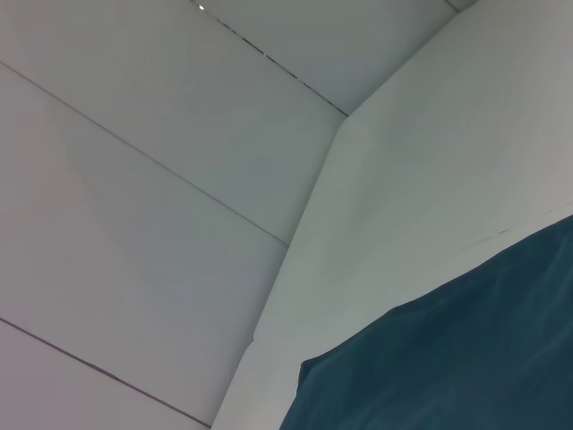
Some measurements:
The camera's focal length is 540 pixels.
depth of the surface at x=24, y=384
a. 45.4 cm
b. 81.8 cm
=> b
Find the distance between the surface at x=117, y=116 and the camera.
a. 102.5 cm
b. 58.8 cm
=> a
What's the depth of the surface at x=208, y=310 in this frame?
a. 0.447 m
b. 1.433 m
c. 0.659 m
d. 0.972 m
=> d
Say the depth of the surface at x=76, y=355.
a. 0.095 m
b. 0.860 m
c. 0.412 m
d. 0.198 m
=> b
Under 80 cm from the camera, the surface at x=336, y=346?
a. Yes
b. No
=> a
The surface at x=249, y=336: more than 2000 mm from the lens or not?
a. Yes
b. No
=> b
